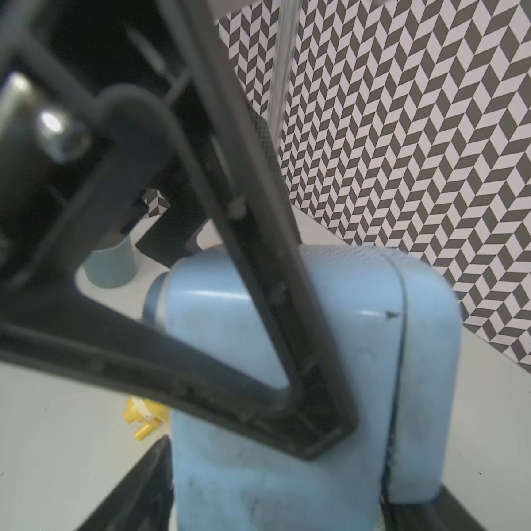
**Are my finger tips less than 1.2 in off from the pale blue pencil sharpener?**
no

